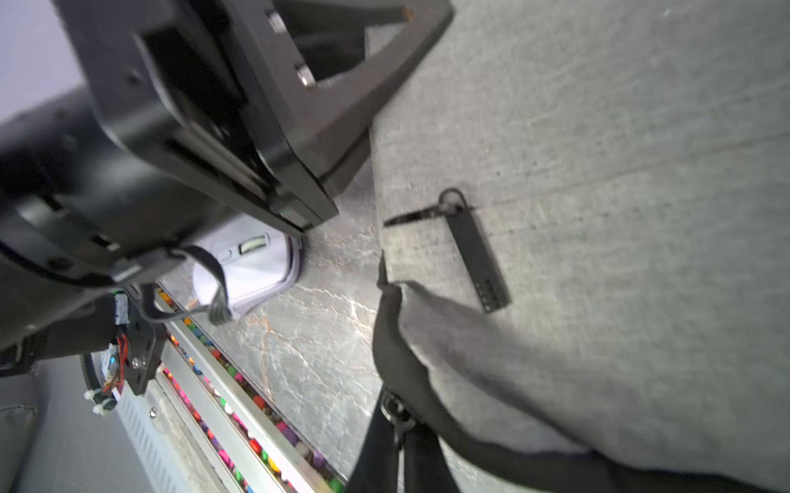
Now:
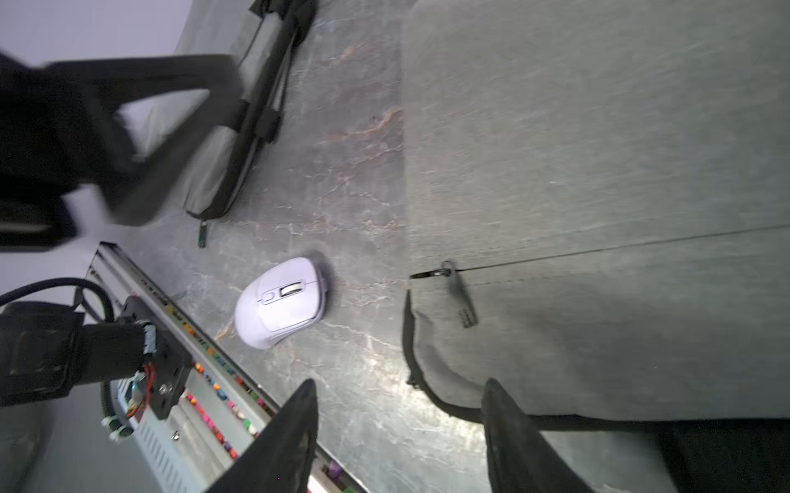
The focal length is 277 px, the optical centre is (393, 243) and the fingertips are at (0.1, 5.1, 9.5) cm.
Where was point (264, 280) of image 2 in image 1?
[220, 237]
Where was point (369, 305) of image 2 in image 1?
[352, 263]
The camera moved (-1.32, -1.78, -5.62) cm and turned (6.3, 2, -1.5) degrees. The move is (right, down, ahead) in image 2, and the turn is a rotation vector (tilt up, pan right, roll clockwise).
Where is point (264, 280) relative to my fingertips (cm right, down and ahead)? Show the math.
Match in image 1: (220, 237)
Lens distortion: small
With the camera's turn undone = (220, 237) rotated by (-6.3, -2, 1.5) degrees = (206, 263)
Parallax in x = 206 − 264 = -58 px
Pixels from centre = 206 − 393 = -187 px
Depth = (focal length × move right − pixels from centre × move ahead) ÷ parallax = (277 × (-1.32) − (-187) × (-5.62)) ÷ (-58) = (-365.64 − 1050.94) ÷ (-58) = -1416.58 ÷ (-58) = 24.4 cm
Right of the camera ≈ -11.5 cm
Down from the camera ≈ 3.1 cm
From the fingertips = (right, down, depth) − fingertips = (-11.5, 3.1, 24.4) − (0.1, 5.1, 9.5) = (-11.6, -2.0, 14.9) cm
Would closing now pinch that exact spot? no
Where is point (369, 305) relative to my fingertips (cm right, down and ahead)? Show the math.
Match in image 1: (352, 263)
Lens distortion: small
With the camera's turn undone = (352, 263) rotated by (-6.3, -2, 1.5) degrees = (340, 293)
Parallax in x = 340 − 369 = -29 px
Pixels from centre = 340 − 393 = -53 px
Depth = (focal length × move right − pixels from centre × move ahead) ÷ parallax = (277 × (-1.32) − (-53) × (-5.62)) ÷ (-29) = (-365.64 − 297.86) ÷ (-29) = -663.5 ÷ (-29) = 22.9 cm
Right of the camera ≈ -2.0 cm
Down from the camera ≈ 4.8 cm
From the fingertips = (right, down, depth) − fingertips = (-2.0, 4.8, 22.9) − (0.1, 5.1, 9.5) = (-2.1, -0.3, 13.4) cm
Would closing now pinch that exact spot? no
